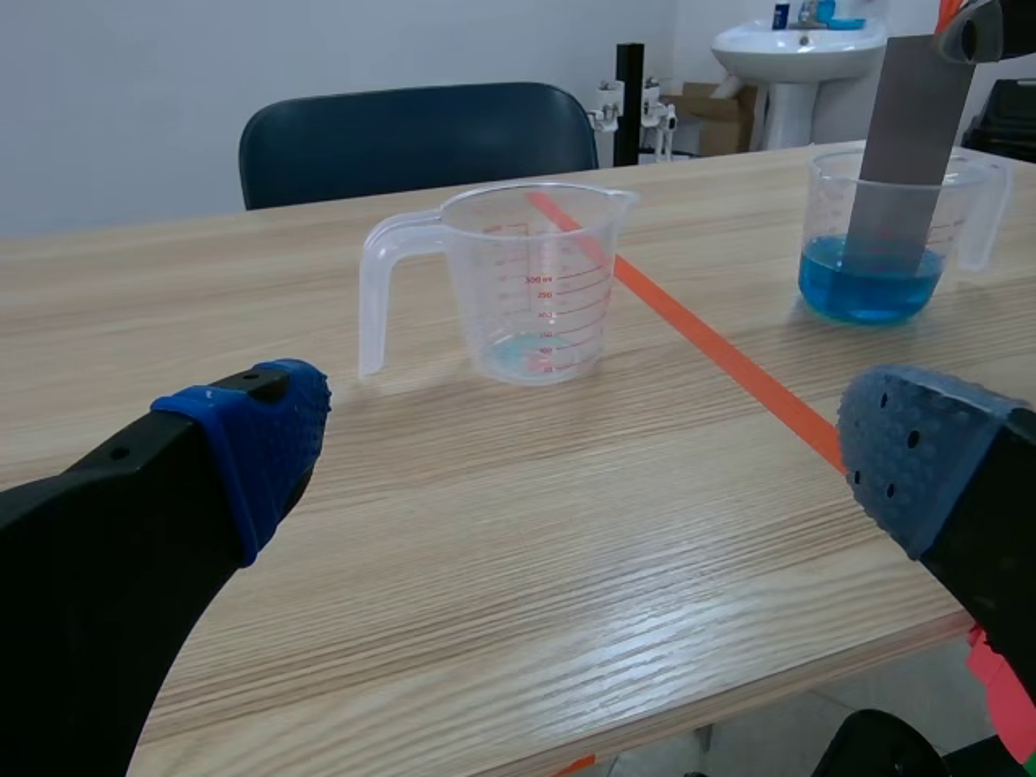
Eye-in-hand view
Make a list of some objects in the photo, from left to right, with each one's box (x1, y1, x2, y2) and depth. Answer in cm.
dark blue chair: [240, 83, 597, 210]; 73.4 cm
clear plastic measuring cup: [359, 183, 639, 385]; 28.2 cm
cardboard box: [662, 83, 758, 157]; 249.7 cm
white sink: [712, 21, 887, 83]; 223.3 cm
clear plastic measuring cup: [800, 149, 1012, 324]; 35.4 cm

